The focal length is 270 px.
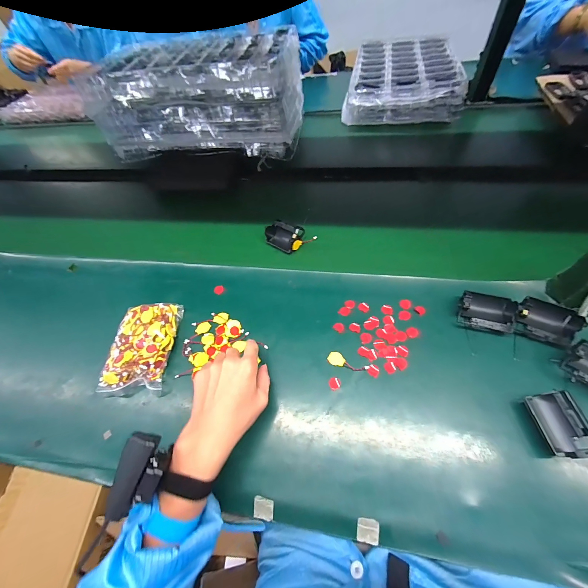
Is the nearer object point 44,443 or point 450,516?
point 450,516

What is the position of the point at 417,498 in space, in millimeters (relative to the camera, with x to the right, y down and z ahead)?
(143, 237, 310)

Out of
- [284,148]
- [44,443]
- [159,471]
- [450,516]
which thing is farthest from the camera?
[284,148]

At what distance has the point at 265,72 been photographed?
0.562 m

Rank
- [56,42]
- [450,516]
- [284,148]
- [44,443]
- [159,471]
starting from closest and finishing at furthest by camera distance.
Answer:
[159,471]
[450,516]
[44,443]
[284,148]
[56,42]

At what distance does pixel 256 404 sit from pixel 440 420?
0.241m

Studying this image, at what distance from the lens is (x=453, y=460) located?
0.327 m

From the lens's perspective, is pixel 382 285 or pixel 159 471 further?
pixel 382 285

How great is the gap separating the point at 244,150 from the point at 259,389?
0.606 meters

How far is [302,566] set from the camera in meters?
0.411

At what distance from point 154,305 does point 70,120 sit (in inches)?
39.36

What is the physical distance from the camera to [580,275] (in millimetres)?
365

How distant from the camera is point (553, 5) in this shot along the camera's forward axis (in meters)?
0.849

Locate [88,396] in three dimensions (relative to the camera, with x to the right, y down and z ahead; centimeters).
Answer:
(-31.6, 15.7, 41.1)

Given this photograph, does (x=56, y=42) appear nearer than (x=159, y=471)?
No

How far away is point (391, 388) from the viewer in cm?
37.5

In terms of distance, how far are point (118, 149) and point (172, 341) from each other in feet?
2.056

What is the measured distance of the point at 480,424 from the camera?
0.345m

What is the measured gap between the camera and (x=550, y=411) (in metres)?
0.332

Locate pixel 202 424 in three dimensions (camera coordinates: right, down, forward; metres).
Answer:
(-0.100, 0.143, 0.292)

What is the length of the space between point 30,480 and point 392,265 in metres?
0.816

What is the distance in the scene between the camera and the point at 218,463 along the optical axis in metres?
0.285

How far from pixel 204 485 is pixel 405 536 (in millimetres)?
226
